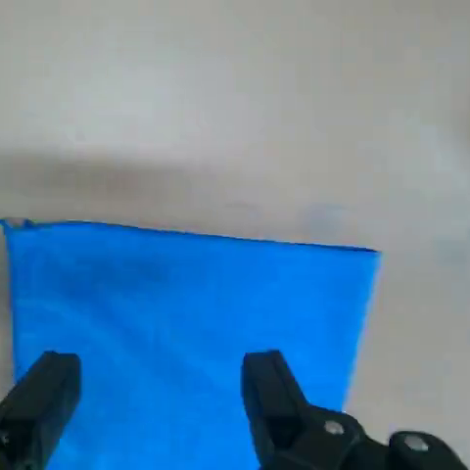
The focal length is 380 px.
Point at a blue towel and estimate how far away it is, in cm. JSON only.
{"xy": [160, 310], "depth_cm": 38.8}
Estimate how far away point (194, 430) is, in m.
0.429
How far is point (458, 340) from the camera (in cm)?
46.6
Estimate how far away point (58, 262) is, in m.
0.360
